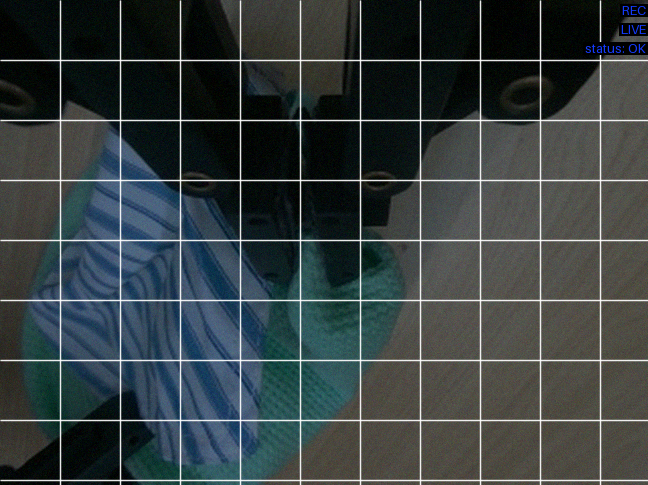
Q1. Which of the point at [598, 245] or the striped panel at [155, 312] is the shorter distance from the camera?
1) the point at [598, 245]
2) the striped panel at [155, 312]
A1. 2

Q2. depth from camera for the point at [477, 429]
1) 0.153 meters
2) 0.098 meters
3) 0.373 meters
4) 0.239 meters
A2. 4

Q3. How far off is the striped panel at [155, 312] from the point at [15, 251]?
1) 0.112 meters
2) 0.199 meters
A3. 1

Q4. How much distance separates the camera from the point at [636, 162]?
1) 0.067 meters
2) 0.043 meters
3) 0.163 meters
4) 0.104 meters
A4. 3

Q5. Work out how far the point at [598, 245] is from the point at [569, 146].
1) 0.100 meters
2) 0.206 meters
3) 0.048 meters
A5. 3

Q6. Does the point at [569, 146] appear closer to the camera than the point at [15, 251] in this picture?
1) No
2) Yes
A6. 2

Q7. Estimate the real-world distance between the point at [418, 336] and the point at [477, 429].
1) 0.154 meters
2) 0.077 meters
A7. 2

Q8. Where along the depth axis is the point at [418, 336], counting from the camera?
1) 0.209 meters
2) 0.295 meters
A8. 1

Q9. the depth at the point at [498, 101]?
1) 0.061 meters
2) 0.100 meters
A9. 1

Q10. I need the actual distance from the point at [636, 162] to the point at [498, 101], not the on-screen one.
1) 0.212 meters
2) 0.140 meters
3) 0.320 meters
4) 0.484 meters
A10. 2

